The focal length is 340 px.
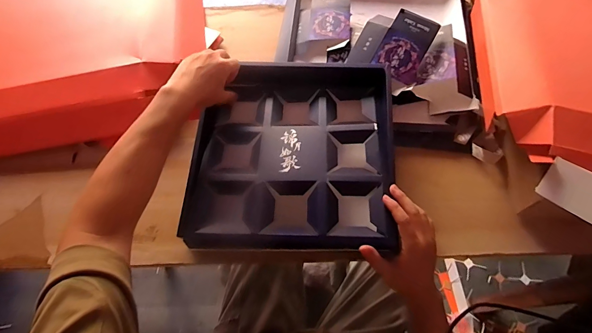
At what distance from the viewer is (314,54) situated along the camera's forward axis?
2.314ft

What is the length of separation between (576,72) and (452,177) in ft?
0.79

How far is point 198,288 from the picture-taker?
124.8cm

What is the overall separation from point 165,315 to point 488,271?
1218mm

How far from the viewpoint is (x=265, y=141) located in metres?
0.58

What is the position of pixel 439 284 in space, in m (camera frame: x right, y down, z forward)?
(0.532, 0.439, 1.261)

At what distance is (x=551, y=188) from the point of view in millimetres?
461

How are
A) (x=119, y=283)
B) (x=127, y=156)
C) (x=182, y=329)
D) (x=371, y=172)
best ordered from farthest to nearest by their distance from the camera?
1. (x=182, y=329)
2. (x=371, y=172)
3. (x=127, y=156)
4. (x=119, y=283)

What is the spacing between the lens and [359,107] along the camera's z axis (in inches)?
24.31

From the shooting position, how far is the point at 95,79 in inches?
25.83

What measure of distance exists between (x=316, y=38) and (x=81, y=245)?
1.834 ft

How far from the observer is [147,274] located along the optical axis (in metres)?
1.27

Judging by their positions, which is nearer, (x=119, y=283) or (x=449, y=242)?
(x=119, y=283)

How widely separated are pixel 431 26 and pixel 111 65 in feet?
2.04

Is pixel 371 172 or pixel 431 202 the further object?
pixel 431 202

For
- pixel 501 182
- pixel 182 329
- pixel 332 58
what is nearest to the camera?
pixel 501 182

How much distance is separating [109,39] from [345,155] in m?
0.54

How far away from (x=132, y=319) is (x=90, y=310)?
0.07 m

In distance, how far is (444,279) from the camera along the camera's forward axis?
126.7 cm

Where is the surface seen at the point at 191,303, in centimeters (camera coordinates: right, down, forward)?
(-37.9, 49.7, 123.4)

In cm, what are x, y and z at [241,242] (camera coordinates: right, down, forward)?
(-8.1, 11.3, 50.6)

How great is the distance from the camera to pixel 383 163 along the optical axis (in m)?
0.55

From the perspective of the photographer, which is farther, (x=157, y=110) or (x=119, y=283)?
(x=157, y=110)
